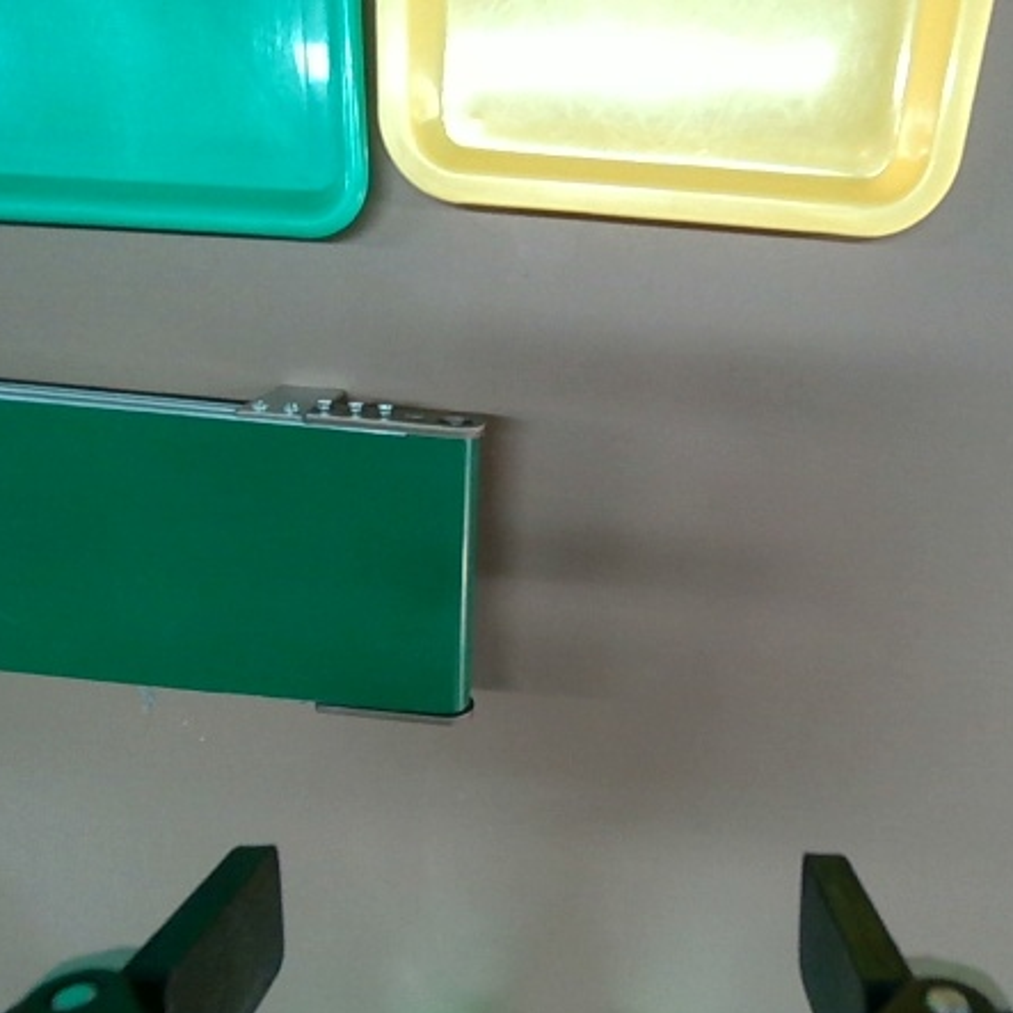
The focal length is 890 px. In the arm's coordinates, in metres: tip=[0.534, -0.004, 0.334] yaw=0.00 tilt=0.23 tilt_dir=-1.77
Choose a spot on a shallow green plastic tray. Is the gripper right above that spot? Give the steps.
Shallow green plastic tray: pixel (186, 115)
Where the gripper would land: (607, 455)
Offset right in the picture ≈ -0.203 m
Offset up in the picture ≈ 0.172 m
Picture right, in the arm's axes = (cos(yaw), sin(yaw)) = (cos(0.00), sin(0.00)) = (1.000, 0.000)
Picture up, in the arm's axes = (-sin(yaw), cos(yaw)) = (0.000, 1.000)
Move = offset right × picture right + offset up × picture up = -0.203 × (1.000, 0.000) + 0.172 × (0.000, 1.000) = (-0.203, 0.172) m
Target = tip + move = (0.534, -0.004) + (-0.203, 0.172) = (0.331, 0.168) m
Distance to move = √((-0.203)² + 0.172²) = 0.266 m
Lined up (within 0.02 m)? 0.266 ≥ 0.02, so no
